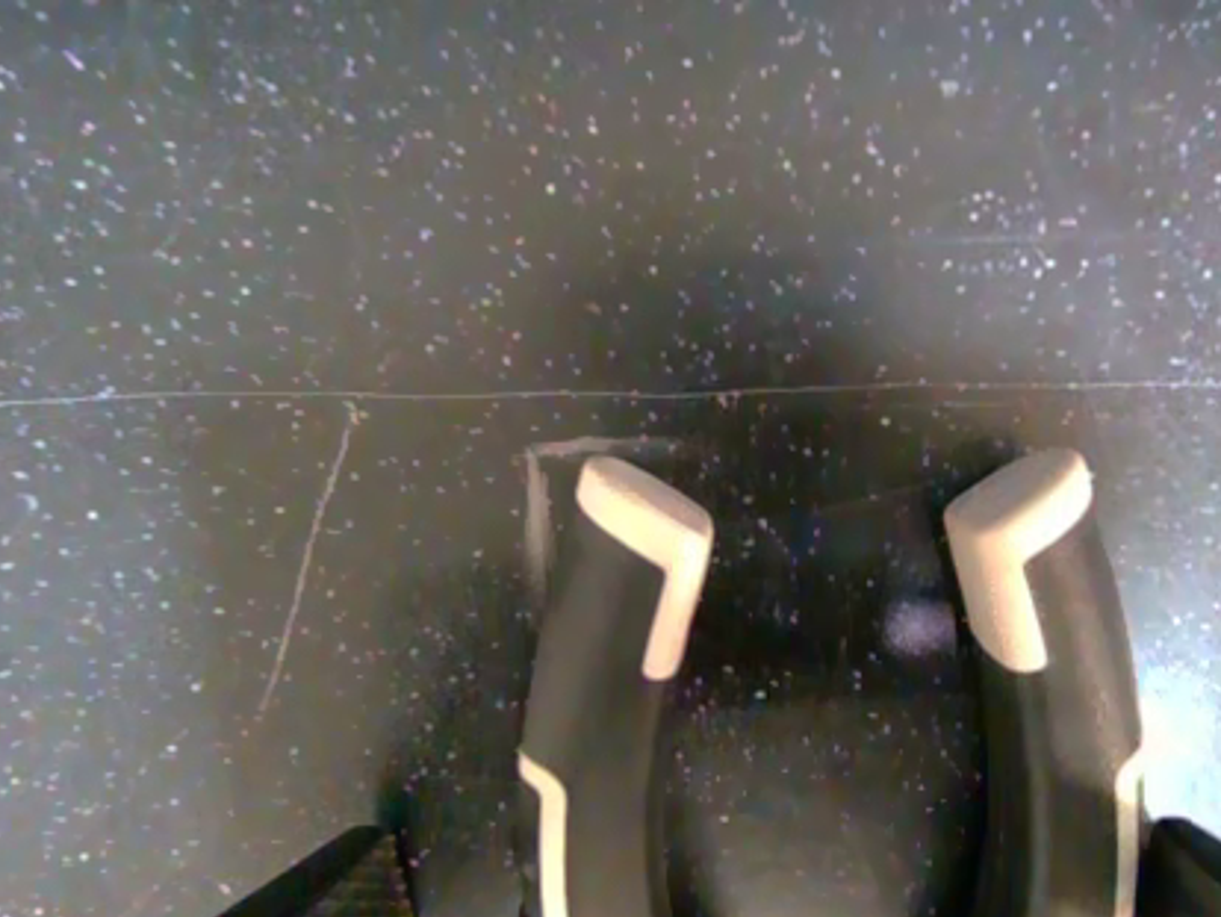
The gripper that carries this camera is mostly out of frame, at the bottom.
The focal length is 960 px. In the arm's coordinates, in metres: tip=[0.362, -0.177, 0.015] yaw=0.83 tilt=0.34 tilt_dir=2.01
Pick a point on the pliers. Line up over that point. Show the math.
Pliers: at (611, 709)
Where the gripper would land: (748, 873)
Gap right in the image ≈ -0.012 m
Gap up in the image ≈ 0.022 m
Image right, in the arm's axes = (cos(yaw), sin(yaw)) = (cos(0.83), sin(0.83)) = (0.675, 0.738)
Image up, in the arm's axes = (-sin(yaw), cos(yaw)) = (-0.738, 0.675)
Move = gap right × image right + gap up × image up = -0.012 × (0.675, 0.738) + 0.022 × (-0.738, 0.675) = (-0.024, 0.006) m
New position = tip + move = (0.362, -0.177) + (-0.024, 0.006) = (0.338, -0.171) m
Distance to move = √((-0.024)² + 0.006²) = 0.025 m
Already lined up (within 0.02 m)? 0.025 ≥ 0.02, so no
